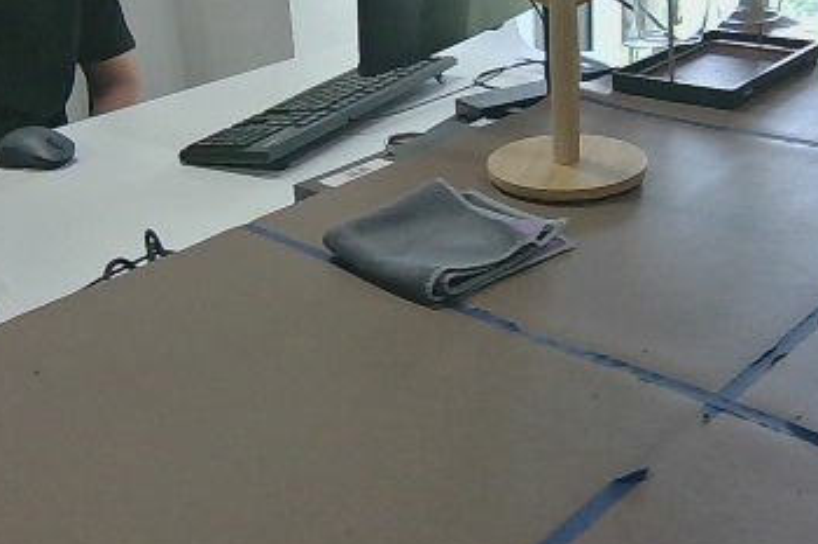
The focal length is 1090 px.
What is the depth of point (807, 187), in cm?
83.3
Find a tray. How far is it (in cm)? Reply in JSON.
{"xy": [721, 68], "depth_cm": 111.6}
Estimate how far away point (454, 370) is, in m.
0.613
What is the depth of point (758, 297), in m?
0.670
